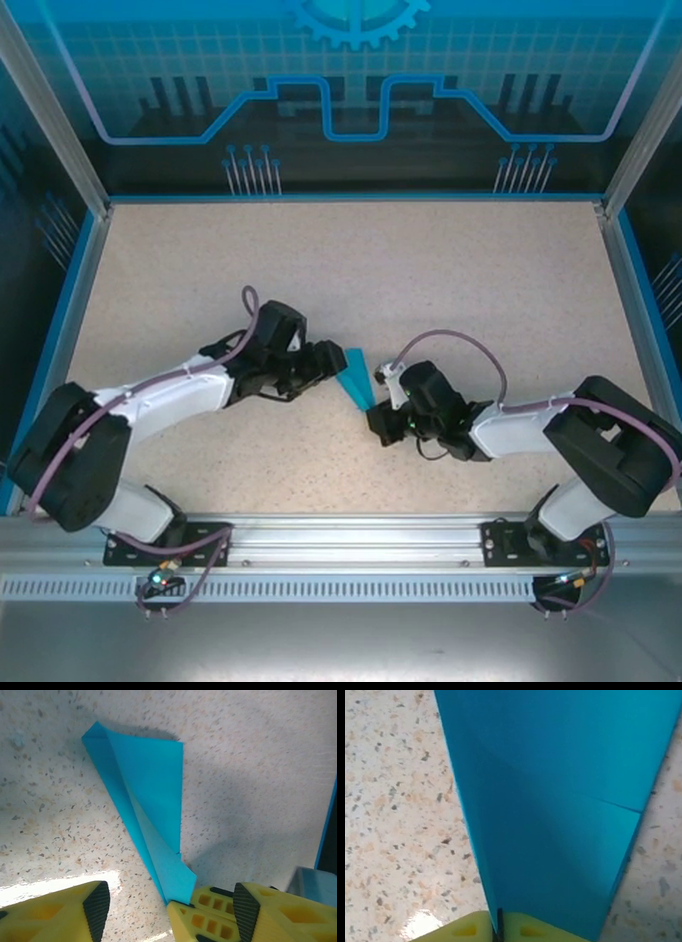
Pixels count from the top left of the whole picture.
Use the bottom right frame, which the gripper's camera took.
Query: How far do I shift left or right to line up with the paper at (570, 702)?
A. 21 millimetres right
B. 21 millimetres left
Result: A.
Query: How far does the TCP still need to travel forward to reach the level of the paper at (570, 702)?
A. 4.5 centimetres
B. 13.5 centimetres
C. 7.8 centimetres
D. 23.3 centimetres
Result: A.
